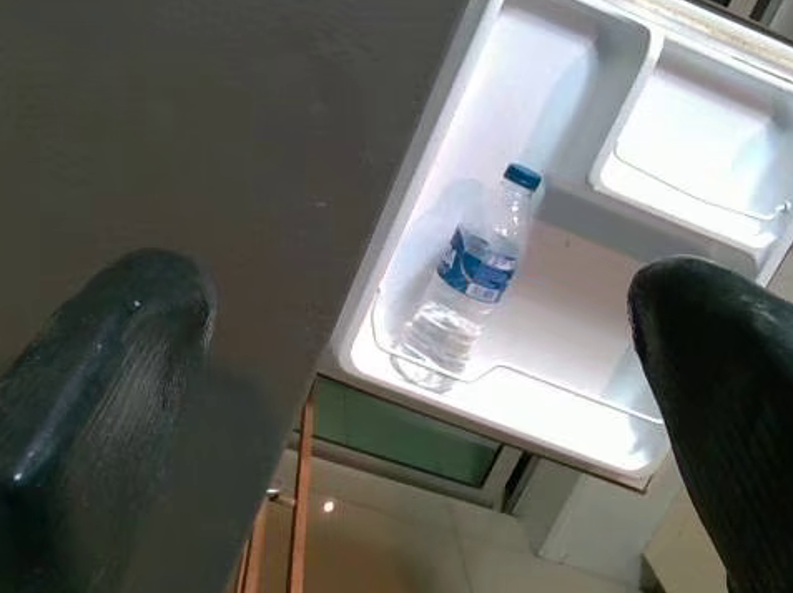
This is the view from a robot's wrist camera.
Check the length of the bottle. Measure in mm. Roughly is fine. Digits only. -> 215
Tell me how wide the bottle is. Measure in mm. Roughly is fine. Digits only. -> 60
